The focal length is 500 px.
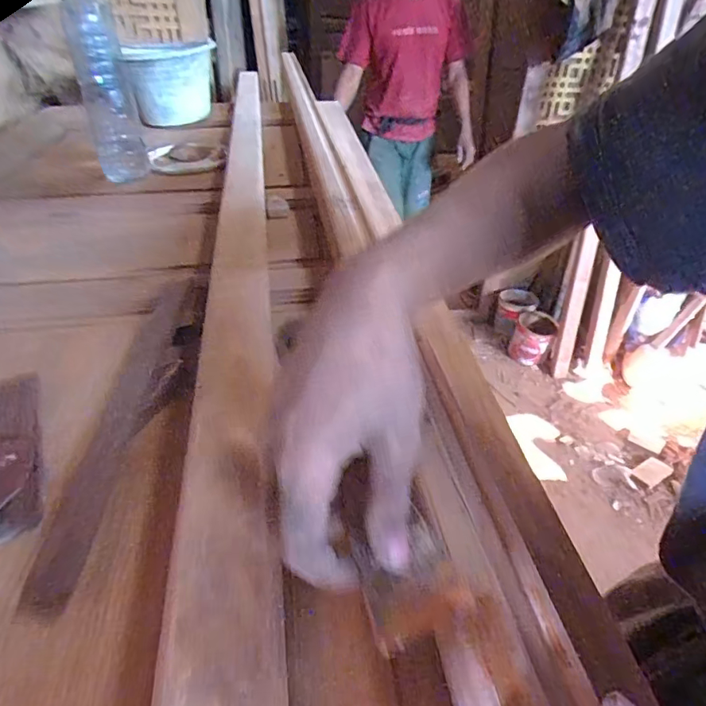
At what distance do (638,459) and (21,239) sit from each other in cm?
194.1

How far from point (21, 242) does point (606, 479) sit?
180.7 centimetres

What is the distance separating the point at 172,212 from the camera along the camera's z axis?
0.807 metres

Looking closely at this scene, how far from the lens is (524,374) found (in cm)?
225.1

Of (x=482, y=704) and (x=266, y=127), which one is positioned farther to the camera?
(x=266, y=127)

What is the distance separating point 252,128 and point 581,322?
1767mm

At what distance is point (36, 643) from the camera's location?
0.290 meters

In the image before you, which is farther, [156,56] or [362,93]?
[362,93]

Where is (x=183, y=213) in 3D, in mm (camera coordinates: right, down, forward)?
(-275, -226, 811)

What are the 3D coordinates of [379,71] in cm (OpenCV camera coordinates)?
(10.6, -112.1, 199.3)

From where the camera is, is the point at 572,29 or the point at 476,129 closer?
the point at 572,29

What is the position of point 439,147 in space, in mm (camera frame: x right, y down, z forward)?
(454, -1081, 2637)

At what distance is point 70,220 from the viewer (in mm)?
763

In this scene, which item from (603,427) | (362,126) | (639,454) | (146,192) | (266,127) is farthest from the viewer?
(362,126)

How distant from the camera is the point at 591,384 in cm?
226.6

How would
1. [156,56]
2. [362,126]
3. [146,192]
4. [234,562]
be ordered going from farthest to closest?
[362,126], [156,56], [146,192], [234,562]

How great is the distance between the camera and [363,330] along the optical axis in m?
0.220

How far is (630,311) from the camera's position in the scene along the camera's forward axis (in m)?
2.222

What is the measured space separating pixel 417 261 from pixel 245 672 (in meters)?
0.205

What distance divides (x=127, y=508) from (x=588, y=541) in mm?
1688

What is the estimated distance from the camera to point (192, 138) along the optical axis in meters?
1.161

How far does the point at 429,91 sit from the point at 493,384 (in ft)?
4.387

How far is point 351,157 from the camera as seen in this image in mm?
1079
